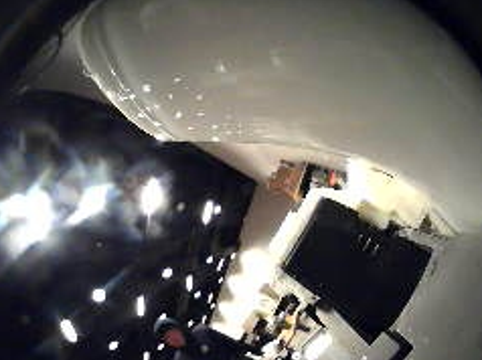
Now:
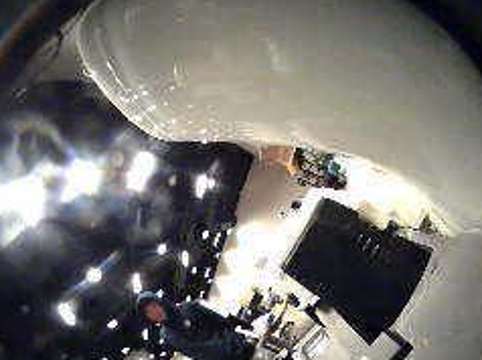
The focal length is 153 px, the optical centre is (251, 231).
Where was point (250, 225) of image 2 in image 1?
[253, 251]
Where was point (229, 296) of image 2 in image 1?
[233, 321]
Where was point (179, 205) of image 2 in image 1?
[185, 228]
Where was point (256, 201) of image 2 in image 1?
[260, 227]
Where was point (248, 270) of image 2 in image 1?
[251, 295]
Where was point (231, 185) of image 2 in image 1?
[236, 211]
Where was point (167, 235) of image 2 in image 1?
[172, 258]
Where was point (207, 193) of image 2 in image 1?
[213, 218]
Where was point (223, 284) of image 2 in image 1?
[226, 309]
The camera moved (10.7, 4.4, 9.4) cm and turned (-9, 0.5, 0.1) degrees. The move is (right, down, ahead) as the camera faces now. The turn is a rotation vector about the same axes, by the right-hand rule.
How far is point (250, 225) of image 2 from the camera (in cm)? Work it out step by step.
Match in image 1: (253, 251)
Lens distortion: small
Corrected for the turn = (253, 251) rotated by (9, -0.5, -0.1) degrees = (252, 227)
Parallax in x = 252 - 250 = 2 px, too small to triangulate
Depth by eye ≈ 629.0 cm
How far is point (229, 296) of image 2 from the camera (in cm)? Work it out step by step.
Match in image 1: (233, 321)
Lens distortion: too large to triangulate
Depth by eye ≈ 668.3 cm
